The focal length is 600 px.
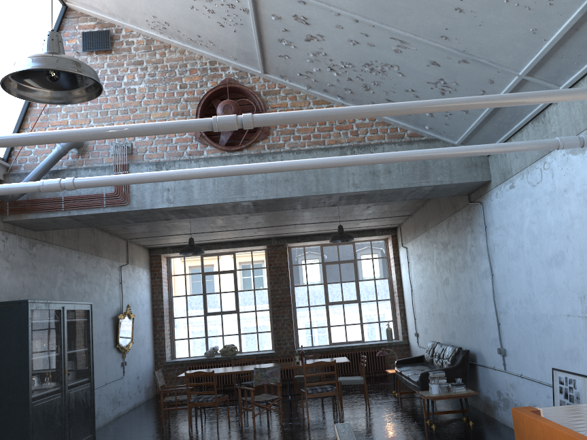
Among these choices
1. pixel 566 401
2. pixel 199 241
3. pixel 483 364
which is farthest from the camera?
pixel 199 241

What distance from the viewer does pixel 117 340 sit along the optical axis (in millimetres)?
13146

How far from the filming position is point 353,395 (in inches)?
507

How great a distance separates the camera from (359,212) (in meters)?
13.4

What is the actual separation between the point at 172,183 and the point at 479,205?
453cm

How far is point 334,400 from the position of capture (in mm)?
10918

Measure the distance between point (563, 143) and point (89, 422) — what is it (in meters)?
7.99

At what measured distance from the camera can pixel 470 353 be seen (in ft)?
33.6

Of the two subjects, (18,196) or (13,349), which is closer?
(13,349)

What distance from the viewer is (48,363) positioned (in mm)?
8224

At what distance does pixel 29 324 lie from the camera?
7.69 metres

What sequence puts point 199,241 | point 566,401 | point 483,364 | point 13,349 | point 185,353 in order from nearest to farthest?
1. point 566,401
2. point 13,349
3. point 483,364
4. point 199,241
5. point 185,353

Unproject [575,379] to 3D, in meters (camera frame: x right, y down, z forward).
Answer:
(2.93, 1.66, 6.25)

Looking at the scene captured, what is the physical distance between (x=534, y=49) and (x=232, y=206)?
4.69 m

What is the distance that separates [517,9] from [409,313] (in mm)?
11669

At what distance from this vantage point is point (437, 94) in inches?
280

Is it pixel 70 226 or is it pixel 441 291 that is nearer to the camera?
pixel 70 226

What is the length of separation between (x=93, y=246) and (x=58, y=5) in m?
4.97

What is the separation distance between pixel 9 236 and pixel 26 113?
1771 mm

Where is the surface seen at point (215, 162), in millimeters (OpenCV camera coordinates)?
(-1086, -802, 8455)

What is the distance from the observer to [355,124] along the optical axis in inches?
339

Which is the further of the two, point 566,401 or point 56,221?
point 56,221

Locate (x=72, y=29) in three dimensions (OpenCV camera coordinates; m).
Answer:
(-3.26, -2.81, 8.89)
